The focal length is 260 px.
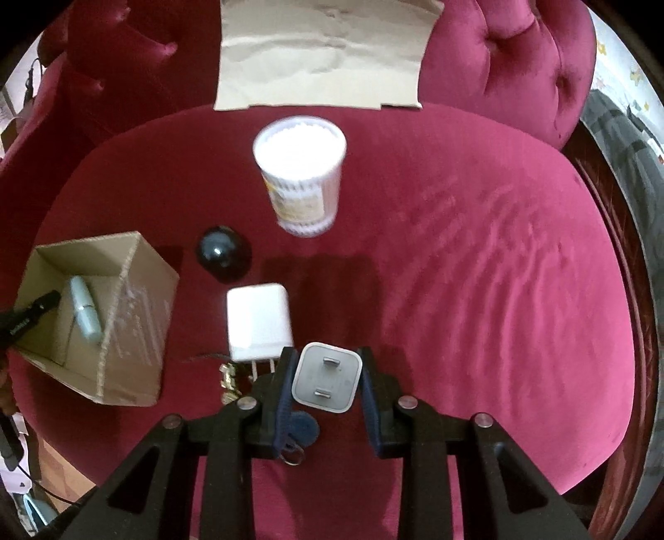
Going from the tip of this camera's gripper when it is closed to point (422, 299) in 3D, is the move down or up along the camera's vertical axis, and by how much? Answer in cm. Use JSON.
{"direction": "up", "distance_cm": 2.7}

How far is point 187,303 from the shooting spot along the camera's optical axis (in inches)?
7.51

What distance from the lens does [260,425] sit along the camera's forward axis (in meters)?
0.068

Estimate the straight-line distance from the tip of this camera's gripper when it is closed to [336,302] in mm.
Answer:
70

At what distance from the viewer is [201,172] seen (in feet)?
0.796

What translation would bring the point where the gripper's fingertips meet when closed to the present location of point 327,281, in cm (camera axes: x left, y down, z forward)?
(0.1, -4.1, 7.1)

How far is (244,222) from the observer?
0.218 meters

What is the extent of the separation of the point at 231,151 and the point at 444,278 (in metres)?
0.266

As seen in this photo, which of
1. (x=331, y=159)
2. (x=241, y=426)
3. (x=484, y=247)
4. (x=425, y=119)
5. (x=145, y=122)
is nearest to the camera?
(x=241, y=426)

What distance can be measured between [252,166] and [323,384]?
0.778 feet

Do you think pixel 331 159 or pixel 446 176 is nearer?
pixel 331 159

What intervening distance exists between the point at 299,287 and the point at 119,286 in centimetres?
13.3

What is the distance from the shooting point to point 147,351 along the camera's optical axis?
147 millimetres

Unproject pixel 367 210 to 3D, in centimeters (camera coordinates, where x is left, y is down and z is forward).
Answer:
(-3.5, -7.0, 22.3)

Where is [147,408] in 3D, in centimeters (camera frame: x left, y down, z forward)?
(15.1, 10.2, 15.6)

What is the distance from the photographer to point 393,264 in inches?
8.07

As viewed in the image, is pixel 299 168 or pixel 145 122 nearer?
pixel 299 168

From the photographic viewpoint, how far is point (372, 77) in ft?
0.919

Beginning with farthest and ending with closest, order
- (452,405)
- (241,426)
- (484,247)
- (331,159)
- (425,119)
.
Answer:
(425,119) > (484,247) > (452,405) > (331,159) > (241,426)

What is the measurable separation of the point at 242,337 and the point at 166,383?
0.283 feet

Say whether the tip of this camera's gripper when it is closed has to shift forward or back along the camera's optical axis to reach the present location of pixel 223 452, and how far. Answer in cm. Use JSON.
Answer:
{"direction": "back", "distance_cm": 7.7}

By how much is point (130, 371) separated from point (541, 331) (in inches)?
13.77

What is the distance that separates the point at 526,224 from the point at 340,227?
0.220 m

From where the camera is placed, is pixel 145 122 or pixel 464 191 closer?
pixel 464 191

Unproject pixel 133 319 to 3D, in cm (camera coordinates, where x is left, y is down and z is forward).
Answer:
(13.0, 2.1, 13.3)

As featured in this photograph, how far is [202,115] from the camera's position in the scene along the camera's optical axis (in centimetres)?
29.3

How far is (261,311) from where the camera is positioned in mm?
167
